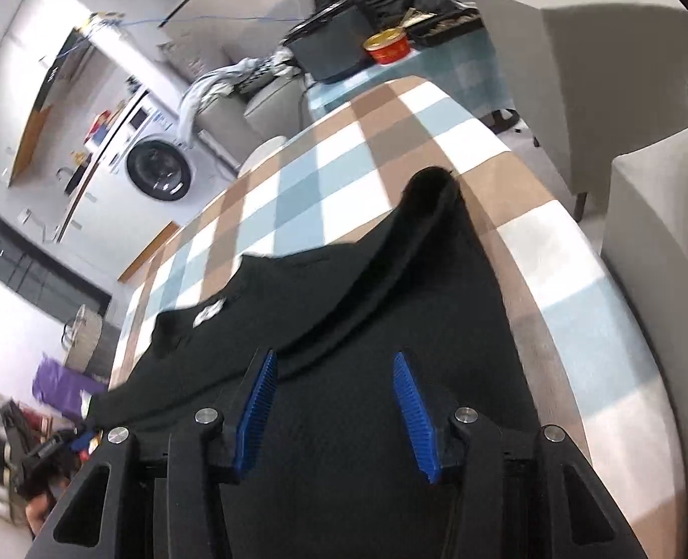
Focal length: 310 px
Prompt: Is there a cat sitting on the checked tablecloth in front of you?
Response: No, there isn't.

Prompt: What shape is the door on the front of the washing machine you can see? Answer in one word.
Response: Round

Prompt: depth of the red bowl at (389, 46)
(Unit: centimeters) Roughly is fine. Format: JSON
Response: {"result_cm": 70}

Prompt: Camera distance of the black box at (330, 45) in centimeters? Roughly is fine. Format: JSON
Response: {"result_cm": 77}

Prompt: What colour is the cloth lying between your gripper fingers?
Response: The cloth is black.

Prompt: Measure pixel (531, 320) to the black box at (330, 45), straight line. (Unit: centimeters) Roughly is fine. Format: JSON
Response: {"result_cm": 100}

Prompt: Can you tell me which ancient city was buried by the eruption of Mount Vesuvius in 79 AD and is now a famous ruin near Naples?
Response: The city was Pompeii.

